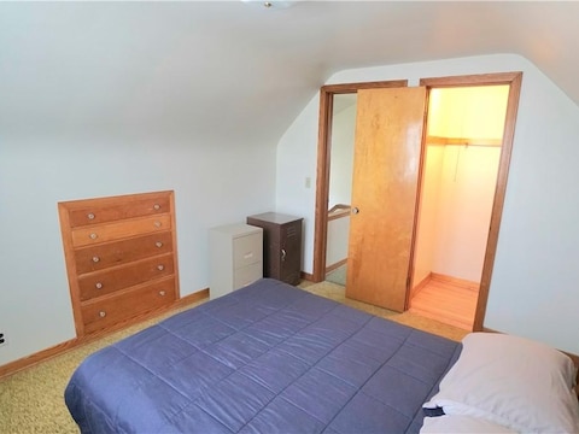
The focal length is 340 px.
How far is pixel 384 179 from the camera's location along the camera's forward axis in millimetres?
3006

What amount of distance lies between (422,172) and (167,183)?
2175 millimetres

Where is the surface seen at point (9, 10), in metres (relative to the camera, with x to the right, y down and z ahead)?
(-1.16, -0.86, 1.48)

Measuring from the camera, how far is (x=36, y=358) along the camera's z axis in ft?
7.89

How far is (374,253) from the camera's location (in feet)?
10.5

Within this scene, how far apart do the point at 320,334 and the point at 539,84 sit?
2192 millimetres

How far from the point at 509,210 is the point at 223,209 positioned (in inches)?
98.2

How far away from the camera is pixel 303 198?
3.73m

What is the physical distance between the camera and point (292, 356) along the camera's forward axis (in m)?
1.56

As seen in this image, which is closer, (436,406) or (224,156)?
(436,406)

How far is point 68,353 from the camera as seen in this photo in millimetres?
2511

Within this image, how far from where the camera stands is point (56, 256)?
2.41 metres

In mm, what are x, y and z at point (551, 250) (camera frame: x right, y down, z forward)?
(1865, 235, 2337)

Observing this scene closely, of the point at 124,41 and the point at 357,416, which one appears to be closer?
the point at 357,416

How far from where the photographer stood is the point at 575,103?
2.10 metres

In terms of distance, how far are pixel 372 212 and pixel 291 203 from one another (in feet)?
3.39

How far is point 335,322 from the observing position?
6.08 ft

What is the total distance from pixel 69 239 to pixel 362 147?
7.90 feet

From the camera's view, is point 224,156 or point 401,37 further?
point 224,156

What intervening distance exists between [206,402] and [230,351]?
12.2 inches

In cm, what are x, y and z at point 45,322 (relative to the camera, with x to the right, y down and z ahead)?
(-166, 72, 242)

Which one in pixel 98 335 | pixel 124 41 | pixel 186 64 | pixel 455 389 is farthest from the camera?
pixel 98 335

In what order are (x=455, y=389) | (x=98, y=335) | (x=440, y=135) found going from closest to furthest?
(x=455, y=389)
(x=98, y=335)
(x=440, y=135)
